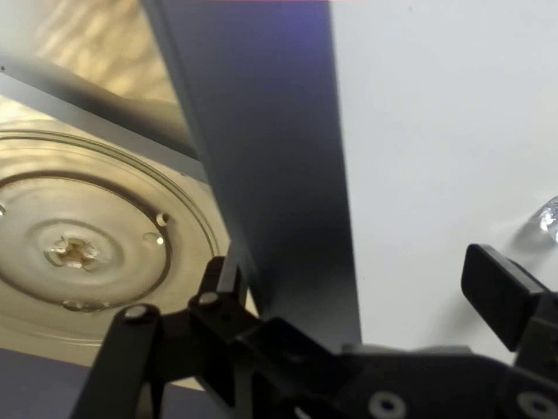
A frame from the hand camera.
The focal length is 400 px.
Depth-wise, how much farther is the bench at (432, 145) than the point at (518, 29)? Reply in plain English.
The gap is 0.063 m.
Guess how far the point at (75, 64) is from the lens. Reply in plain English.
The camera is 0.305 m from the point at (75, 64).
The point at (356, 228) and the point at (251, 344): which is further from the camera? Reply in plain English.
the point at (356, 228)
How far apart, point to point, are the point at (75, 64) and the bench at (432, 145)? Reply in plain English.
The distance is about 0.314 m.
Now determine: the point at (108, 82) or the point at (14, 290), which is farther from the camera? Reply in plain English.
The point at (14, 290) is deeper.
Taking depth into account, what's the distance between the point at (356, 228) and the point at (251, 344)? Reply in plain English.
Estimated: 0.359 m.
